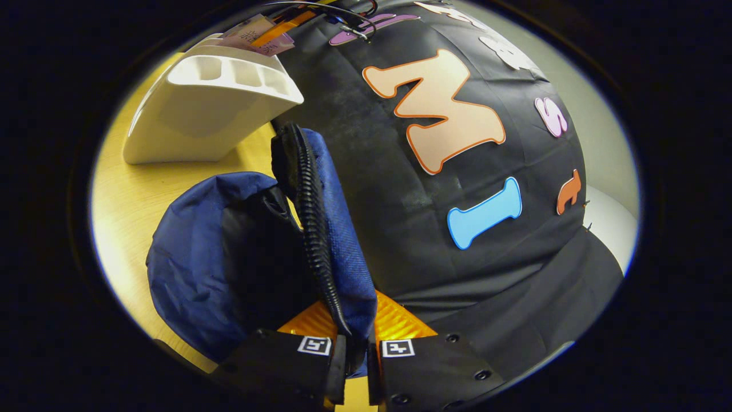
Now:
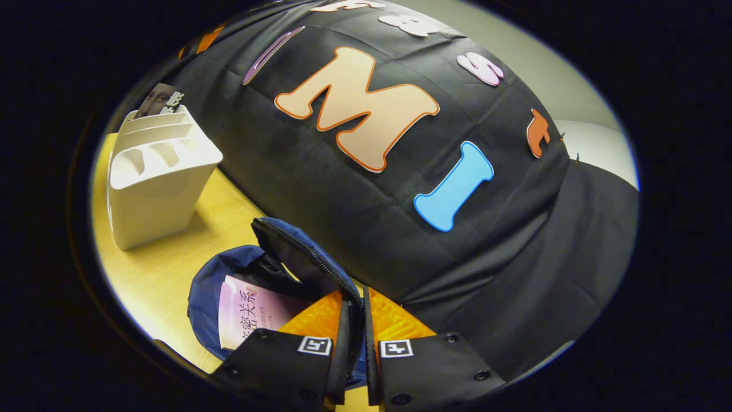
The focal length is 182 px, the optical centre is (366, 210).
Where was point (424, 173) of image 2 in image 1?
[467, 191]
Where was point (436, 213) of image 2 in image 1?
[460, 230]
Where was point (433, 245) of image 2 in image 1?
[445, 258]
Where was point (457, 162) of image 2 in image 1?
[497, 193]
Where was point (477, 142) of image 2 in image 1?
[520, 182]
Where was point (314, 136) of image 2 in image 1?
[386, 117]
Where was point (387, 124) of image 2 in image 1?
[457, 135]
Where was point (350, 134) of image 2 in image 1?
[421, 129]
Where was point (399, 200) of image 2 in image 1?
[437, 206]
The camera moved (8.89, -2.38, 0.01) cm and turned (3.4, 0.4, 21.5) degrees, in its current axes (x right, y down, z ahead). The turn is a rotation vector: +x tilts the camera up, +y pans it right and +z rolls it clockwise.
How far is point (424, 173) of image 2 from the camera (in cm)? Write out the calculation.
In image 1: (467, 191)
Lens distortion: too large to triangulate
Estimated depth ~ 46.0 cm
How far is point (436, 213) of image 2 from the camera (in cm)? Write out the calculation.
In image 1: (460, 230)
Lens distortion: too large to triangulate
Estimated depth ~ 49.1 cm
